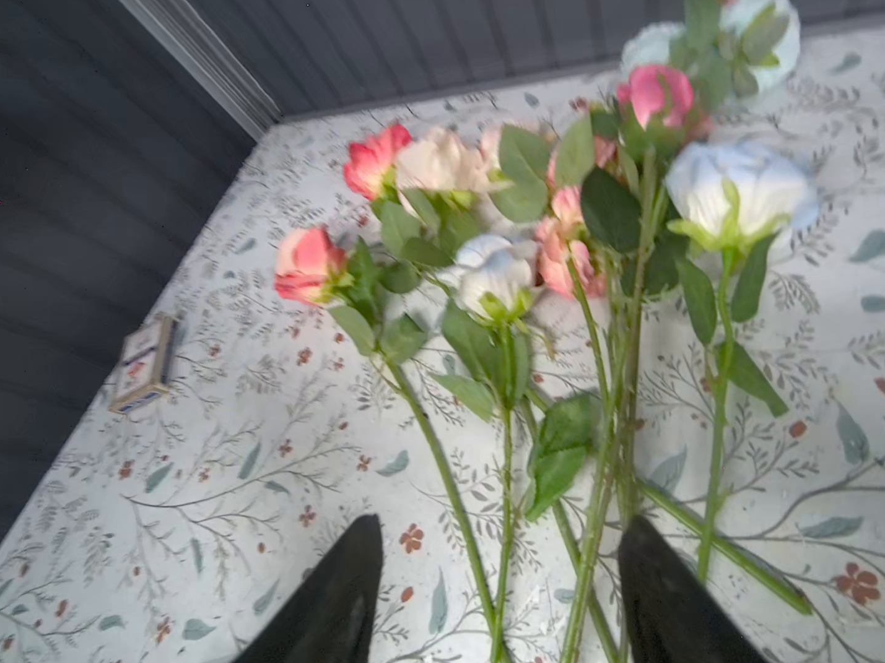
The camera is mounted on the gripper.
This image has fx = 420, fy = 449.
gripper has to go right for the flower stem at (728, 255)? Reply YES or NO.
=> YES
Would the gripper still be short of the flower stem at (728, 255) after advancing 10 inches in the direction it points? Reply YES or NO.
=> NO
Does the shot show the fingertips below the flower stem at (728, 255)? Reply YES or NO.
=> YES
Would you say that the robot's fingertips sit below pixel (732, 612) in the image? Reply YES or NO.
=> NO
